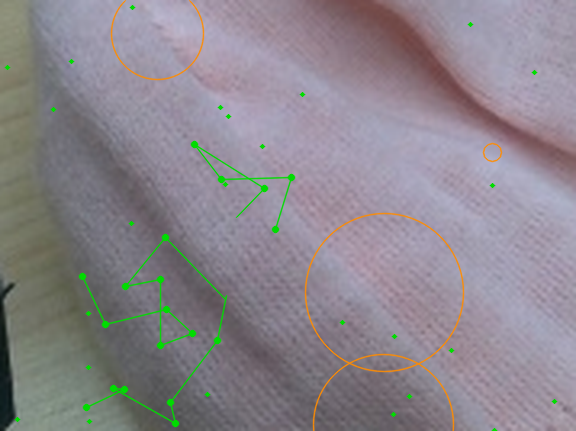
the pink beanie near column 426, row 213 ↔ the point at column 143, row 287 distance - 7.1 centimetres.
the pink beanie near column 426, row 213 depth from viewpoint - 17.2 centimetres.
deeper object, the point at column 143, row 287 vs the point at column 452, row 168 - The point at column 452, row 168.
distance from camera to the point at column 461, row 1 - 19.3 centimetres.
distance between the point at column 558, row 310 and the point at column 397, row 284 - 4.1 centimetres.
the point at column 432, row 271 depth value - 16.5 centimetres.
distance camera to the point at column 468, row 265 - 16.9 centimetres.
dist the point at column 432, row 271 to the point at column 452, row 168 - 3.2 centimetres.
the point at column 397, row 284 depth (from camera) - 16.2 centimetres.
